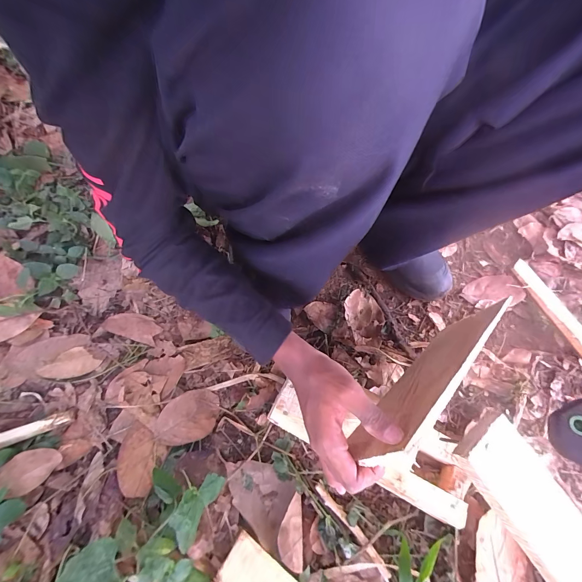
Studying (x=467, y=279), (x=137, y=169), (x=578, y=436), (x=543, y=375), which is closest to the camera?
(x=578, y=436)

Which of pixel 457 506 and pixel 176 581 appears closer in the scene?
pixel 176 581

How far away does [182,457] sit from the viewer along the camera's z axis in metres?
0.407

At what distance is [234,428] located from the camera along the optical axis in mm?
449

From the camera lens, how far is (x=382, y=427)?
0.264 m

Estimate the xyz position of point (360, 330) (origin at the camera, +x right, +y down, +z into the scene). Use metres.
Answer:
(0.118, 0.067, 0.520)

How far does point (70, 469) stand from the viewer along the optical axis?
40.1 centimetres

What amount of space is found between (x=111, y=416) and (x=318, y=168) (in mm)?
463

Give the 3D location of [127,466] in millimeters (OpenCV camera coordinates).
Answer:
(-213, 228, 399)

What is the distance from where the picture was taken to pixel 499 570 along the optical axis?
371 millimetres

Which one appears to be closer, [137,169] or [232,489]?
[137,169]

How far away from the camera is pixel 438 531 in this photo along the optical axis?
0.398 m

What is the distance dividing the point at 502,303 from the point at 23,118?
2.960 ft

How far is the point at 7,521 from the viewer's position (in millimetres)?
347

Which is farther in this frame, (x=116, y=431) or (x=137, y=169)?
(x=116, y=431)

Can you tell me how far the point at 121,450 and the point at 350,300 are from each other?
0.410 metres

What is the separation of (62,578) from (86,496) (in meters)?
0.085

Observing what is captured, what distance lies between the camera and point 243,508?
1.281ft

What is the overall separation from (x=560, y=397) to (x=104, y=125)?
27.54 inches

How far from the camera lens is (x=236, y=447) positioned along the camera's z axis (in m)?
0.435

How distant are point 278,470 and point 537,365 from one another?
46.5 centimetres

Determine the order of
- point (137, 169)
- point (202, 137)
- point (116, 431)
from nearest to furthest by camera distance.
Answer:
point (202, 137)
point (137, 169)
point (116, 431)
